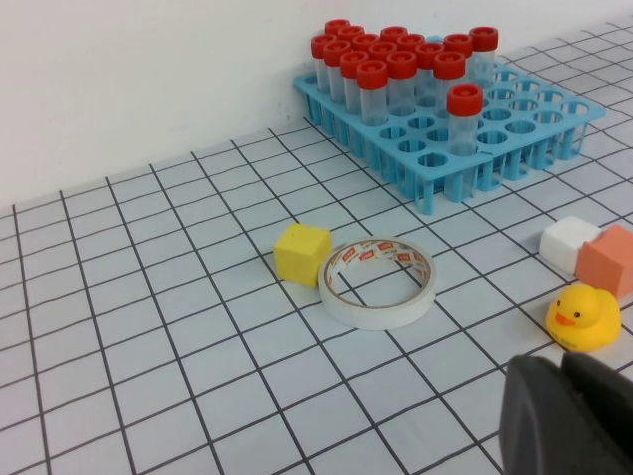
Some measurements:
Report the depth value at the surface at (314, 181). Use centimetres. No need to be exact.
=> about 63 cm
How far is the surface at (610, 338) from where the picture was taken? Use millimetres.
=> about 405 mm
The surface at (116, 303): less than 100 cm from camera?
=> yes
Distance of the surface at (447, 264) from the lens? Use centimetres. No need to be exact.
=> about 50 cm
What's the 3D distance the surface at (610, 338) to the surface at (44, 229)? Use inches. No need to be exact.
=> about 20 in
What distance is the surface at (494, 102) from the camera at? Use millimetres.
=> about 631 mm
